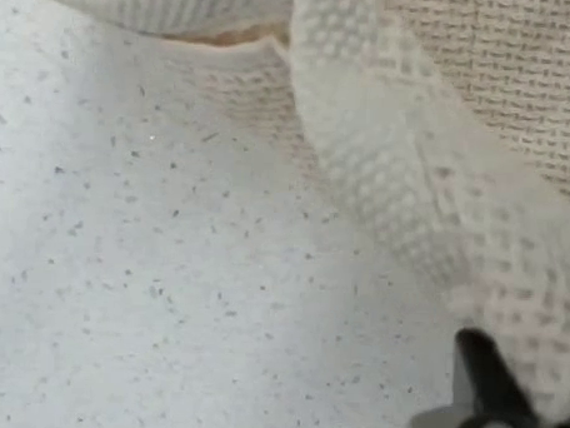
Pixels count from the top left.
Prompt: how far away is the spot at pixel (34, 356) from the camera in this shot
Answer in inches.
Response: Roughly 14.0 inches.

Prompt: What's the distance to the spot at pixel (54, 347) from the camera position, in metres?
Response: The spot at pixel (54, 347) sits about 0.354 metres away.

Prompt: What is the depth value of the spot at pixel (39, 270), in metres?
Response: 0.343 metres.

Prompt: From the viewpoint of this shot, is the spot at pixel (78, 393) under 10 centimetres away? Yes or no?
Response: No.

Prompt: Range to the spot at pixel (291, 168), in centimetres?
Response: About 32.2 centimetres from the camera.

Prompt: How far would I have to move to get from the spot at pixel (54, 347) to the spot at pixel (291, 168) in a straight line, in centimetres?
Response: approx 11.7 centimetres

